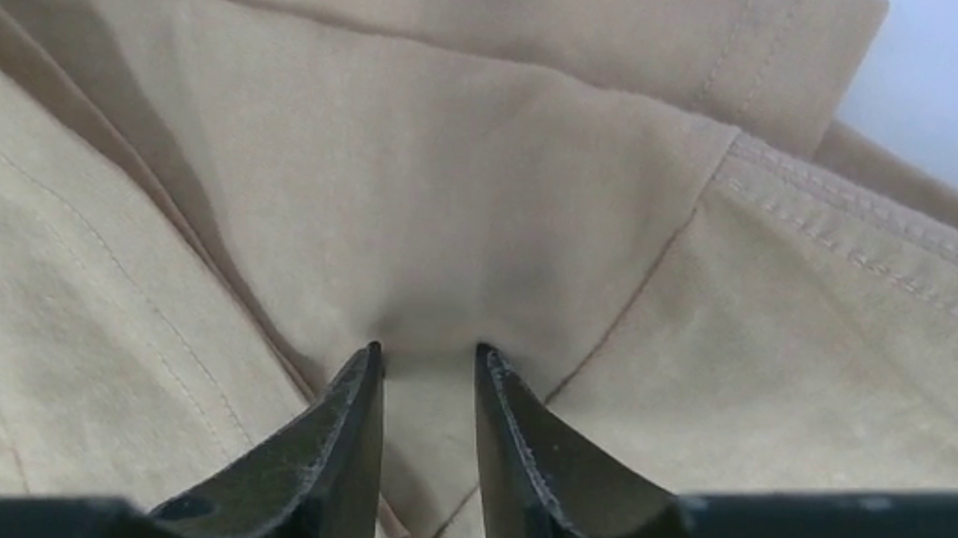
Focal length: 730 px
Would a 2in advance of the TCP along its approach vector fall short of the cloth located at 226,99?

no

Horizontal alignment with the cloth located at 226,99 requires moving which way, left or right?

left

